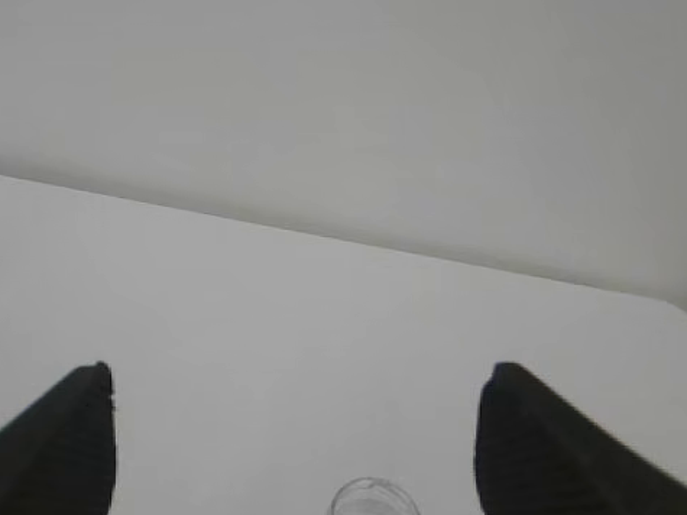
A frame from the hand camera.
Q: Give me the range from the camera to the surface at 421,347.
(A) 53.6 cm (B) 96.6 cm
A: (A) 53.6 cm
Q: Give me the range from the camera to the surface at 677,508.
(A) 8.0 cm (B) 5.1 cm
A: (A) 8.0 cm
Q: Of the surface at 410,255 and the surface at 572,26, which sits deeper in the scene?
(A) the surface at 410,255 (B) the surface at 572,26
A: (A) the surface at 410,255
Q: Report the depth value at the surface at 156,428.
(A) 66.6 cm (B) 20.0 cm (C) 44.6 cm (D) 29.9 cm
A: (C) 44.6 cm
Q: please estimate depth for the surface at 470,158
(A) 143.5 cm (B) 225.2 cm (C) 58.3 cm (D) 91.5 cm
A: (C) 58.3 cm
Q: is the camera less than 80 cm away from the surface at 647,336
(A) Yes (B) No
A: (A) Yes
